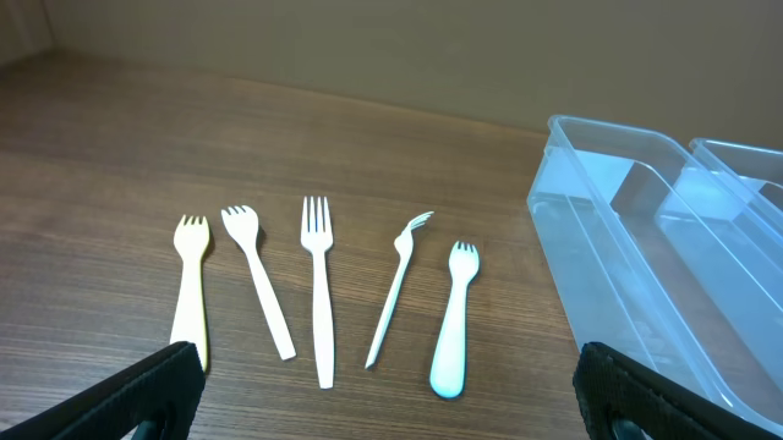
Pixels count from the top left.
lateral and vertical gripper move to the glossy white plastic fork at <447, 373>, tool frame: 3.7 cm to the right, 13.2 cm down.
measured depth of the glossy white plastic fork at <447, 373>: 26.0 cm.
